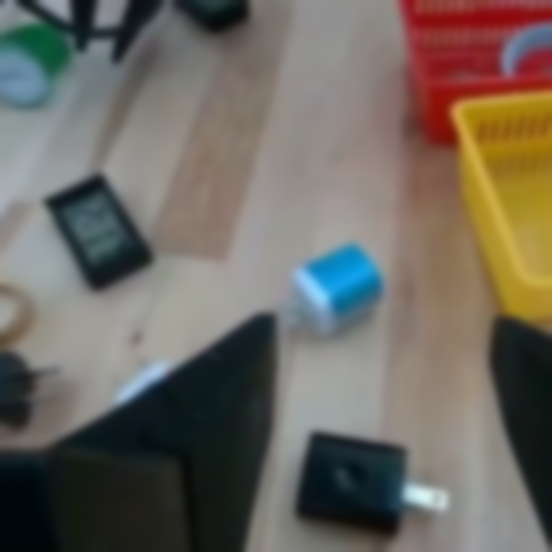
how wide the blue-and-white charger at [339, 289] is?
48mm, roughly.
